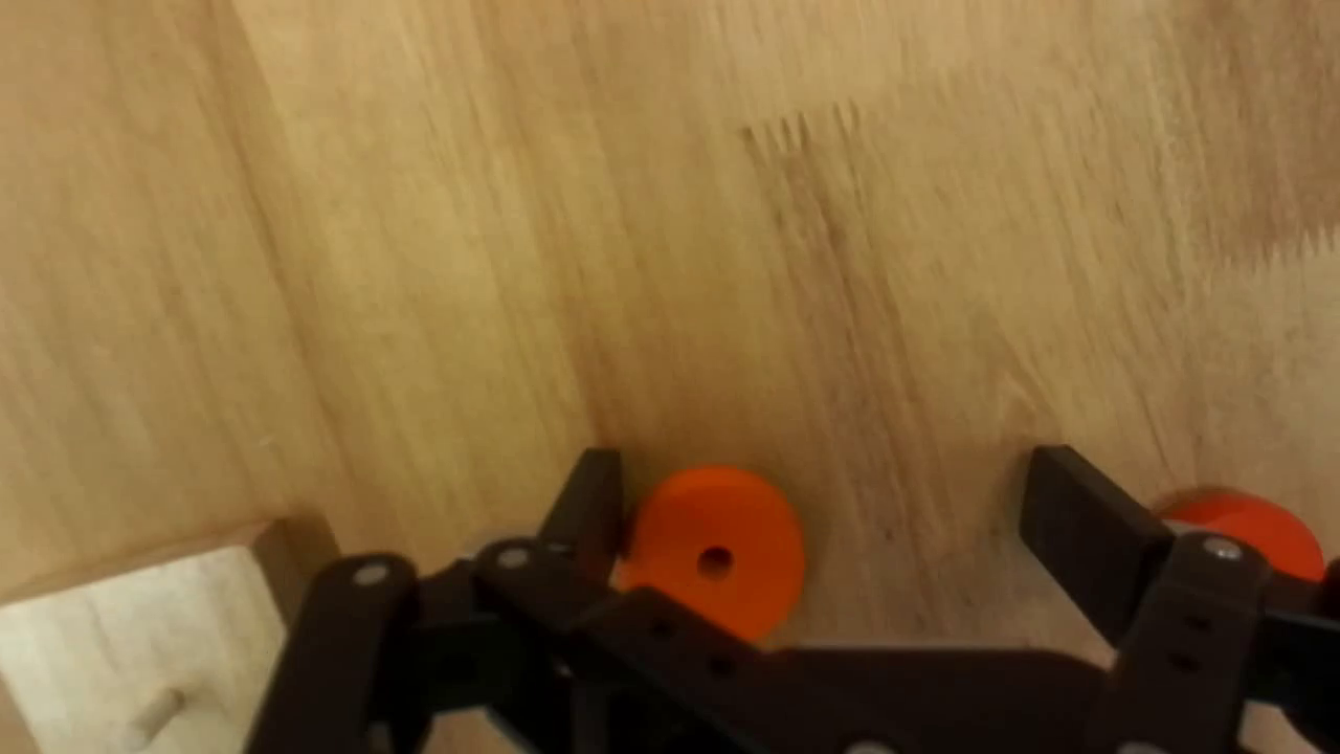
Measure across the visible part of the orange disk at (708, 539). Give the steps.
Actual size ≈ 3.4 cm
Endpoints: (638, 509), (803, 579)
Size in the image = √((803 − 638)² + (579 − 509)²) = 179 px
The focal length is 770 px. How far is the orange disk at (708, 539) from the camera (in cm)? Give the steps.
Distance = focal length × actual size / size in the image = 770 × 3.4 / 179 = 14.6 cm
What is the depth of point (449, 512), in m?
0.15
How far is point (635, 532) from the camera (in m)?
0.14
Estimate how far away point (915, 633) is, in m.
0.16
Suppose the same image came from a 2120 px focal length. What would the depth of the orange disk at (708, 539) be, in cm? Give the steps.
Distance = focal length × actual size / size in the image = 2120 × 3.4 / 179 = 40.3 cm
